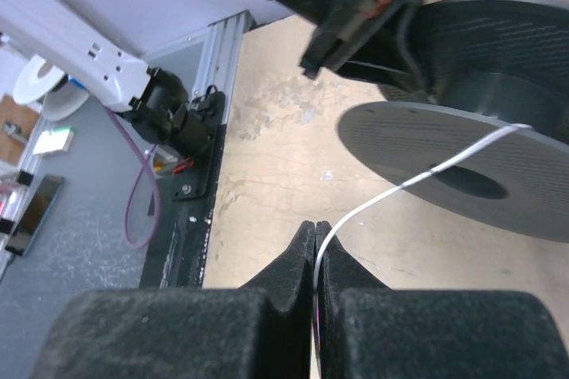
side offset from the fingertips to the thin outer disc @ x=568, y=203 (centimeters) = 13.8 to the right
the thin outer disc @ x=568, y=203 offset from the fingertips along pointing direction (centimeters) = 3.1
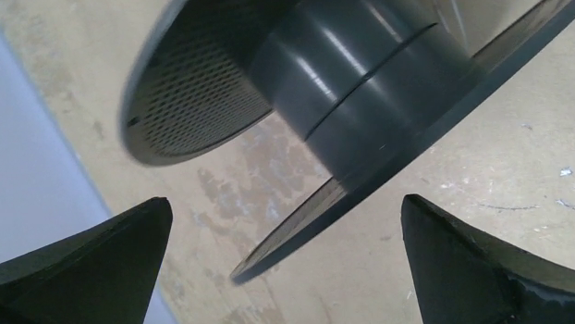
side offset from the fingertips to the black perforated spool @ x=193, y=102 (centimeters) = 3.5 to the left
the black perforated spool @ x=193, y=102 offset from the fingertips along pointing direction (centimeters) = 3.1
